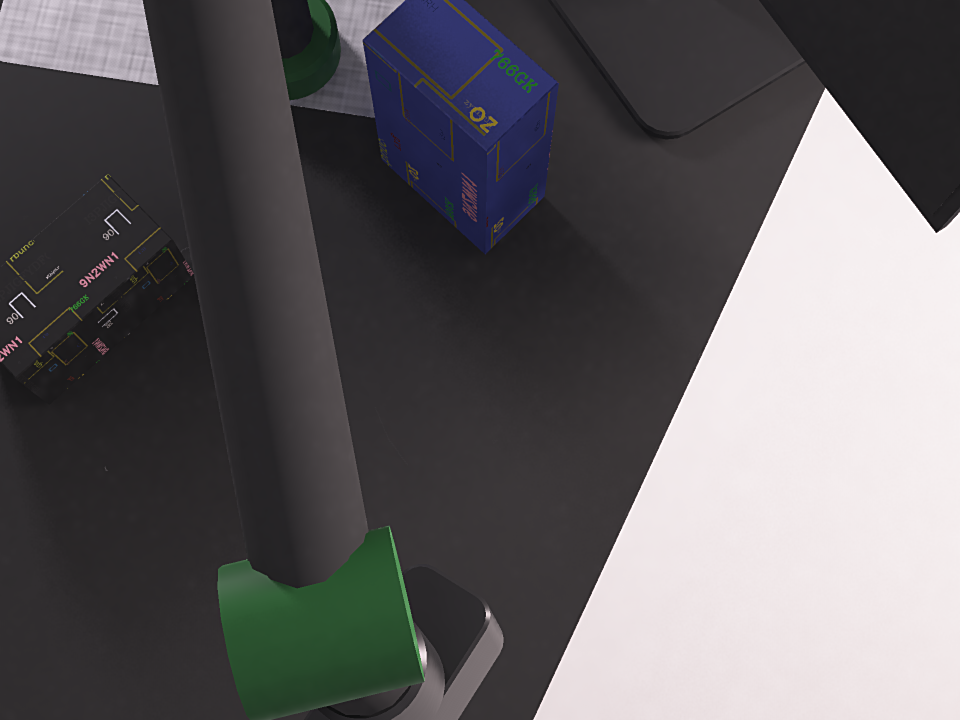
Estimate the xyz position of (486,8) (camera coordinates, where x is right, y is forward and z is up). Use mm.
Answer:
(5, 1007, 246)

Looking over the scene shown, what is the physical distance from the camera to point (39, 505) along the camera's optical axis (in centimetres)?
91.8

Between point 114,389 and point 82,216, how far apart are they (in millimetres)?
118

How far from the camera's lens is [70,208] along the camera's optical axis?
89.2 cm

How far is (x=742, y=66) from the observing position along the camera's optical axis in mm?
985

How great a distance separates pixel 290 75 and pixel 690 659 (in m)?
1.07

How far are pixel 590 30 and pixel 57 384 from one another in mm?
429

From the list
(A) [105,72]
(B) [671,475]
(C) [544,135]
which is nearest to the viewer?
(C) [544,135]

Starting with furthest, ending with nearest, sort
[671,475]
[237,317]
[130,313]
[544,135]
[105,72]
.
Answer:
[671,475], [105,72], [130,313], [544,135], [237,317]

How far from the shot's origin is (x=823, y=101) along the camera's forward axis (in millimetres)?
1969

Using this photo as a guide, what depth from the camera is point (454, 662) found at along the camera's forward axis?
24.72 inches

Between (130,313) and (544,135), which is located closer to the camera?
(544,135)

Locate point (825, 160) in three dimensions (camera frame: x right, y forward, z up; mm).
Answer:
(468, 1947, 270)

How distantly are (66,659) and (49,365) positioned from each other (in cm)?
18.3

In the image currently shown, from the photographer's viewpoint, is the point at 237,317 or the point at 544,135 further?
the point at 544,135

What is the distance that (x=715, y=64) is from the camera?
98.6 cm

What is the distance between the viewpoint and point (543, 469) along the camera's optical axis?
924 millimetres

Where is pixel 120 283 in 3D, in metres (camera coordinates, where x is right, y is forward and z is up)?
(-0.220, 0.880, 0.047)

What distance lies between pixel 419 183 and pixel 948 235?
1.18 metres

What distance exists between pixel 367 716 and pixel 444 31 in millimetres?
406

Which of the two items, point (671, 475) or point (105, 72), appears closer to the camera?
point (105, 72)

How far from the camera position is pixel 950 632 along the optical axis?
5.866 ft

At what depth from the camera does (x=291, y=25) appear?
36.27 inches
